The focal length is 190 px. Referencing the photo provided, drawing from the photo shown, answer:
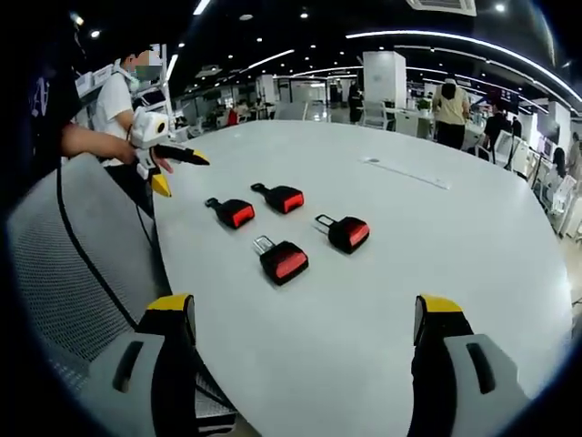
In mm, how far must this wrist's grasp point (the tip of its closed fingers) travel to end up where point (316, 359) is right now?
83

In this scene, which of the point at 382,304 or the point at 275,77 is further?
the point at 275,77

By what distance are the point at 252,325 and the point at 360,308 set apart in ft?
0.406

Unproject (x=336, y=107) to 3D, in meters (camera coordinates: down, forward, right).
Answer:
(-3.212, 4.948, 1.138)

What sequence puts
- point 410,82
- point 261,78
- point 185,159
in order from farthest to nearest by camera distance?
point 261,78 → point 410,82 → point 185,159

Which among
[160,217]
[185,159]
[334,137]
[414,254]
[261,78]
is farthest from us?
[261,78]

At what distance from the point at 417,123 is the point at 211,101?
6065 mm

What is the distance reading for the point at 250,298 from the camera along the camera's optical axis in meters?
0.218

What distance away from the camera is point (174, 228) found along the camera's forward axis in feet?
1.137

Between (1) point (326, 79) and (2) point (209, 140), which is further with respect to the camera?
(1) point (326, 79)

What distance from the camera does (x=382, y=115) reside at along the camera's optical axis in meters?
3.017

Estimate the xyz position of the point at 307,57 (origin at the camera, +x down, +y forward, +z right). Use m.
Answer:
(-4.990, 4.518, 0.304)

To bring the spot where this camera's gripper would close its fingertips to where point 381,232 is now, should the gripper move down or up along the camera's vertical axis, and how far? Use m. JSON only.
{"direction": "up", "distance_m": 0.037}

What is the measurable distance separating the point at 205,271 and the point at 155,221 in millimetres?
249

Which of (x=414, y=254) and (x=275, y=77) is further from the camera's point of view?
(x=275, y=77)

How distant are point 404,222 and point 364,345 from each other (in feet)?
0.776

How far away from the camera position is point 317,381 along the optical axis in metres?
0.132

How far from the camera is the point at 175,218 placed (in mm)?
378

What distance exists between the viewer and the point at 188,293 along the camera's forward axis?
22.0 centimetres

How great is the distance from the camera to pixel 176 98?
4.534 m

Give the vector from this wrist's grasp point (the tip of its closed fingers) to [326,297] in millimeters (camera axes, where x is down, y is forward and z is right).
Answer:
(33, 89, 29)

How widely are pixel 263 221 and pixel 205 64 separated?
20.865ft

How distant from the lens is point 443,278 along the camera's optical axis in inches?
8.17

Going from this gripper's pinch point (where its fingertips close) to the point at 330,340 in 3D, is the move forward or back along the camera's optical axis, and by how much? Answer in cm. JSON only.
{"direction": "forward", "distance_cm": 4.3}

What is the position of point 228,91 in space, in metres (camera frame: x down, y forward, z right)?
(-4.256, 5.224, -2.345)

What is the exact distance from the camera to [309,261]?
0.263 metres

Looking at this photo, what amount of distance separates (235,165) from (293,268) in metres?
0.510
